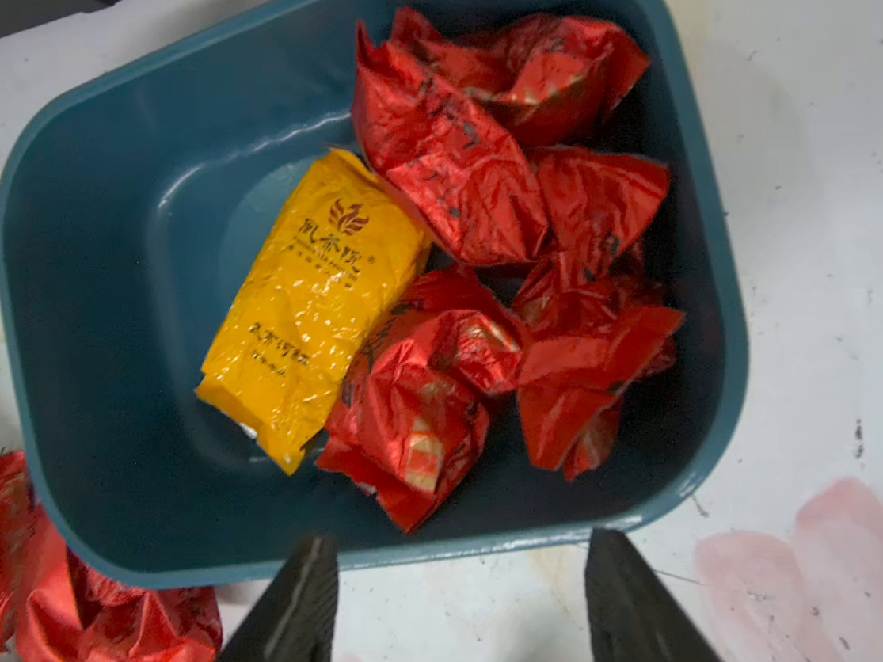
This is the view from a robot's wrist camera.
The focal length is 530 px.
Which should you avoid if you want the larger object, the red tea bag located at <408, 422> or the shallow teal-blue plastic bin located at <154, 168>? Format: JSON
Answer:
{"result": "the red tea bag"}
From the camera's own point of view, is the shallow teal-blue plastic bin located at <154, 168> toward its right or left? Format: JSON
Answer:
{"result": "left"}
Which would take more copies to span the length of a table: the red tea bag located at <408, 422> or the shallow teal-blue plastic bin located at <154, 168>? Format: JSON
Answer:
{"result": "the red tea bag"}
